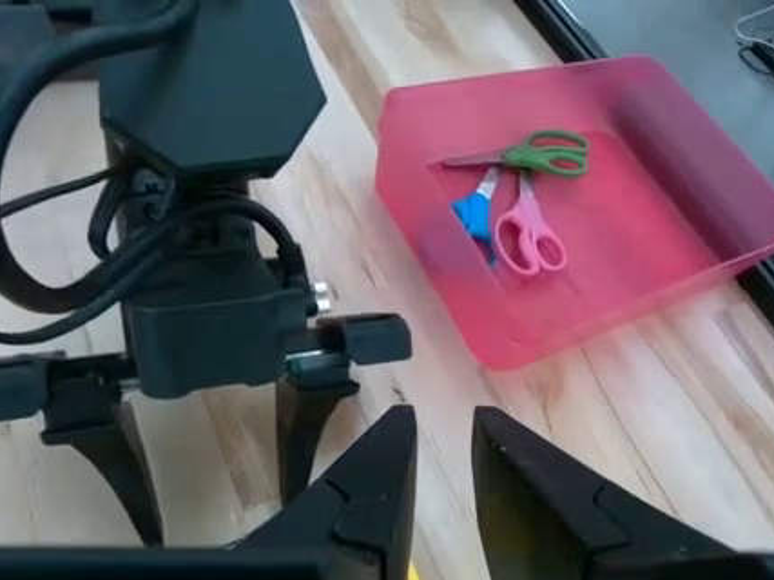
1. Relative to the hand, does the pink plastic tray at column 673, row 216 fall on the left or right?
Right.
2. Relative to the hand, does the pink-handled scissors fall on the left or right?
Right.
3. By how much should the gripper move forward to bring its tips level with the pink-handled scissors?
Around 30.6 cm.
4. In the direction the gripper is pointing, how far off is the pink plastic tray?
Around 38.3 cm.
